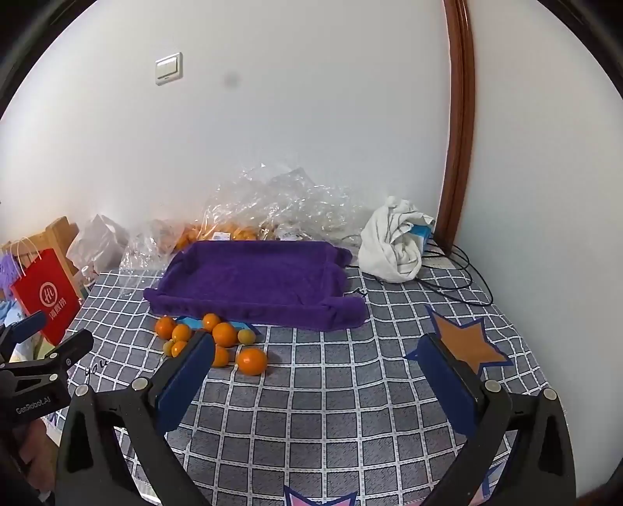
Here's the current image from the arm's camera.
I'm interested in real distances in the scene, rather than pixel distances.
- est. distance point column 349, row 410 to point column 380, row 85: 27.3 in
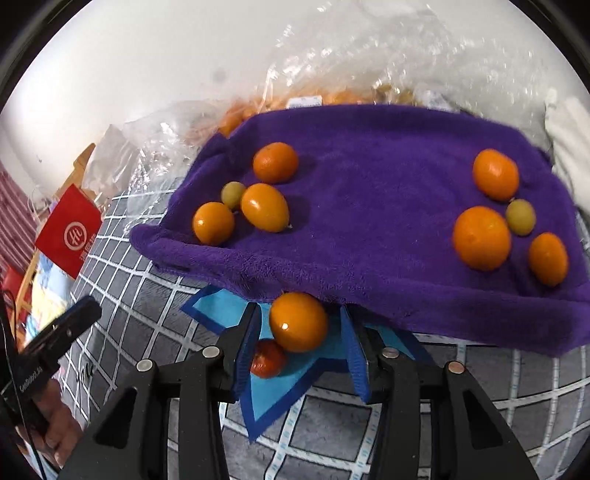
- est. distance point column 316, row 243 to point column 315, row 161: 3.8 in
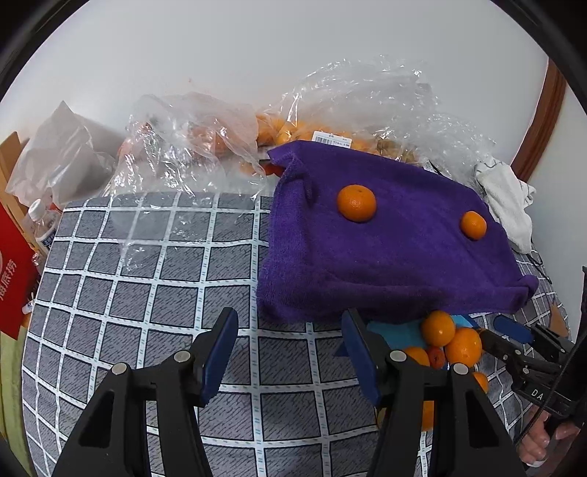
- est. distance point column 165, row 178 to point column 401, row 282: 10.2 in
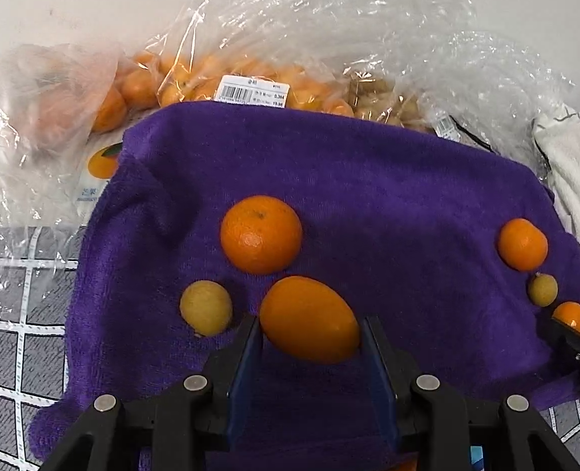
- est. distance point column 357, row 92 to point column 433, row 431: 10.6 in
